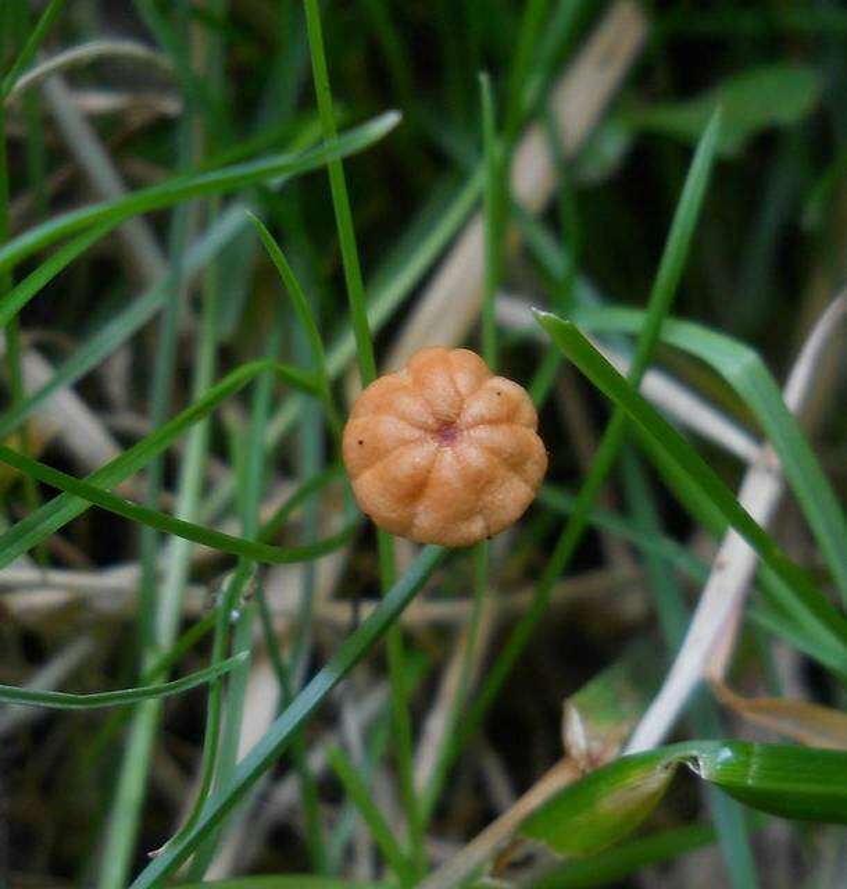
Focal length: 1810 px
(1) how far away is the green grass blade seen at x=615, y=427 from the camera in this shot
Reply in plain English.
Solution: Maybe 144 millimeters.
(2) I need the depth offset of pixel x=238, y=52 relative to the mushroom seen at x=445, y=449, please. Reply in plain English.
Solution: 71 millimeters farther.
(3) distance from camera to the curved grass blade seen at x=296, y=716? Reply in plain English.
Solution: 125 millimeters.
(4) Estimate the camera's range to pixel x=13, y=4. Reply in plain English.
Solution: It's 156 millimeters away.
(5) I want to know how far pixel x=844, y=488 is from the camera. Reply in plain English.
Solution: Looks like 190 millimeters.
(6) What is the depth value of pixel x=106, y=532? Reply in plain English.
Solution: Estimated at 181 millimeters.
